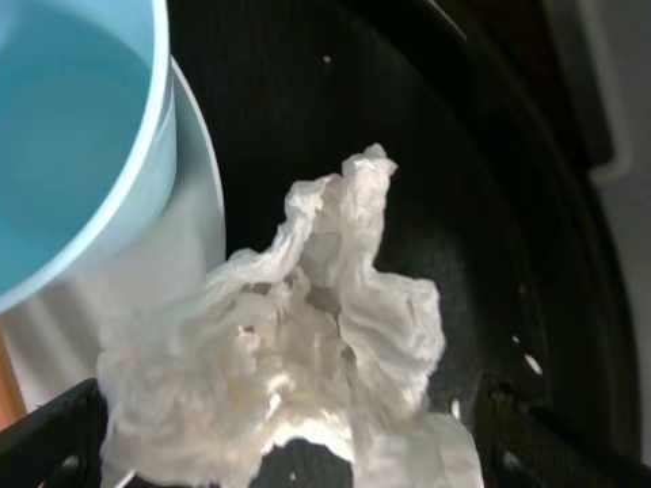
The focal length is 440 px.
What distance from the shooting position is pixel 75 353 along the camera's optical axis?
13.4cm

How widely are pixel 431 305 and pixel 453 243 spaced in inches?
1.84

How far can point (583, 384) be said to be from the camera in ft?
0.482

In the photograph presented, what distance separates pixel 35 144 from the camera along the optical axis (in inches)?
5.16

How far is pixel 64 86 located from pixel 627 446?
0.208 meters

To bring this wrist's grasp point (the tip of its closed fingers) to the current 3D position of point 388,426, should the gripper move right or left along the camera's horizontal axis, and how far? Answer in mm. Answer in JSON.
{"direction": "right", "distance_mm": 23}

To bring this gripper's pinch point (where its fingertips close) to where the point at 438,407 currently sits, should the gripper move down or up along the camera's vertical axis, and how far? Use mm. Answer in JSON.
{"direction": "down", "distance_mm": 21}

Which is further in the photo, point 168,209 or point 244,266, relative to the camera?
point 168,209

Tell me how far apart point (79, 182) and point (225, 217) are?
0.047 meters

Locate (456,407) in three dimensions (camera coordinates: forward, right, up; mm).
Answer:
(152, 44, -55)

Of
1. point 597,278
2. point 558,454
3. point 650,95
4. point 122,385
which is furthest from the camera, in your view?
point 597,278

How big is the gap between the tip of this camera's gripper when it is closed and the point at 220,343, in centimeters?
2.1

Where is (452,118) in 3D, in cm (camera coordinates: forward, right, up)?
(15.2, 4.2, 4.2)

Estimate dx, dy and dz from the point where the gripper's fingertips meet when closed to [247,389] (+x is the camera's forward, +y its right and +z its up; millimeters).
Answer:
(7, -11, 0)

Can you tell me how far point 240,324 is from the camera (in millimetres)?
104

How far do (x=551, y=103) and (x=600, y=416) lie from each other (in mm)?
100

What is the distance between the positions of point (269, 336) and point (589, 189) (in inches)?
4.20

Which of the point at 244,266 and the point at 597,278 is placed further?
the point at 597,278

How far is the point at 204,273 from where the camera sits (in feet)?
0.454

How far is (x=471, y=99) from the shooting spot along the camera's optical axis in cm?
14.6

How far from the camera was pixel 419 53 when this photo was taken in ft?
0.483

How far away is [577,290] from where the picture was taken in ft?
0.472

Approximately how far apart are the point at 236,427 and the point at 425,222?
9.0 centimetres

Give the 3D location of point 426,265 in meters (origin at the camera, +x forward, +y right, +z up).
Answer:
(0.151, 0.034, -0.007)

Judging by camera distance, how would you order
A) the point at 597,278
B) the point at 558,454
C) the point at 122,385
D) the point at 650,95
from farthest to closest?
the point at 597,278, the point at 650,95, the point at 122,385, the point at 558,454

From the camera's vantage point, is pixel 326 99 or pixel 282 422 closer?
pixel 282 422

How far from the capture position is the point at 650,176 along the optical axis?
4.83 inches
